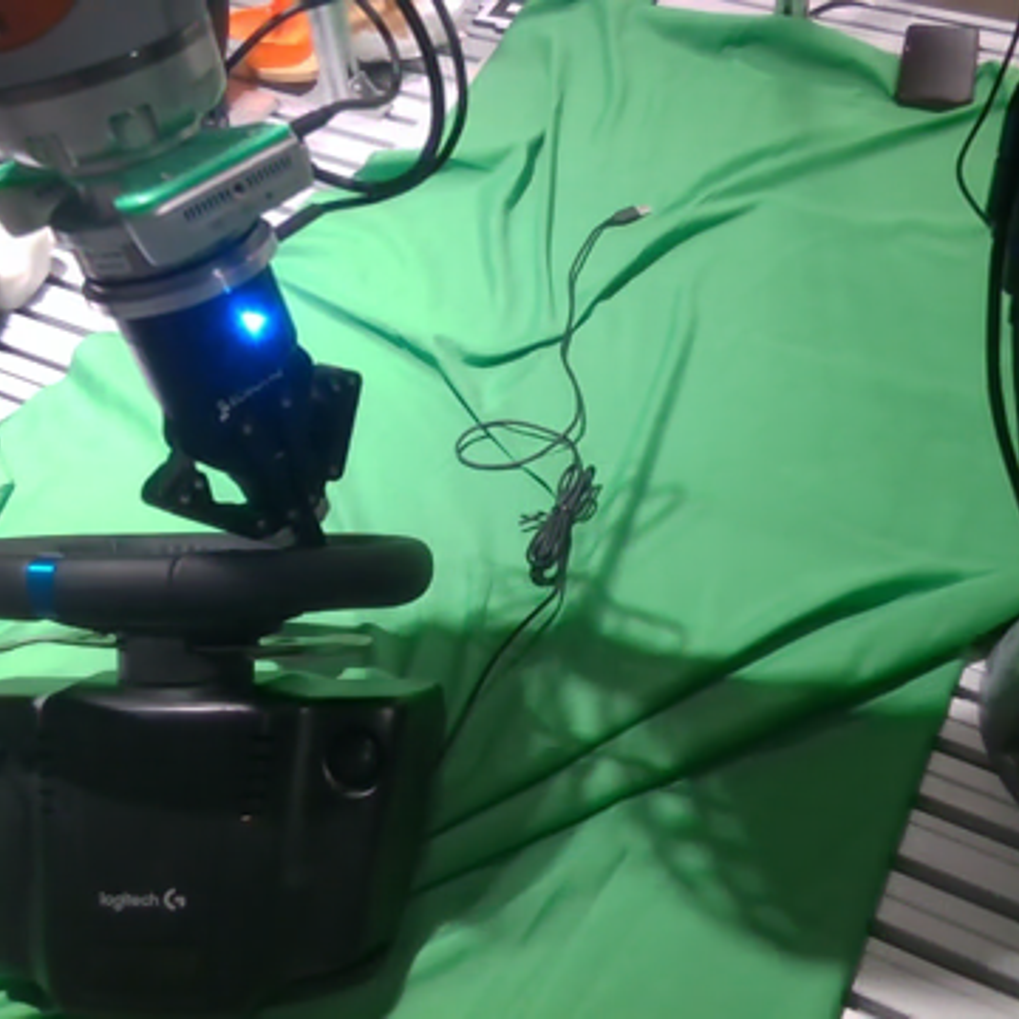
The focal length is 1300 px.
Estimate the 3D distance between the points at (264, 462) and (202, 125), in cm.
16.1
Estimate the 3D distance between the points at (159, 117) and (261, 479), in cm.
18.5
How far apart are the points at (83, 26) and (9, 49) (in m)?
0.029
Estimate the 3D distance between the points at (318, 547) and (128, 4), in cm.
29.0
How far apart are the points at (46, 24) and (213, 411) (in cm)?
18.9
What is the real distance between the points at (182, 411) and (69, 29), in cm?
17.8
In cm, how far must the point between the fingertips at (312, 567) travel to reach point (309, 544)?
1.3
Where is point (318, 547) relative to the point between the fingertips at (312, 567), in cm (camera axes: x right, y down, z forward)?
0.5, -1.1, -0.9
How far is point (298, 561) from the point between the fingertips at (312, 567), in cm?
1.8
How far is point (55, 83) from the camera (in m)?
0.500
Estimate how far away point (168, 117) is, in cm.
52.9
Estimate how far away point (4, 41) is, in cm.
48.8
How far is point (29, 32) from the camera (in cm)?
48.6
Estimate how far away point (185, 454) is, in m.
0.617
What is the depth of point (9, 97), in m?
0.506
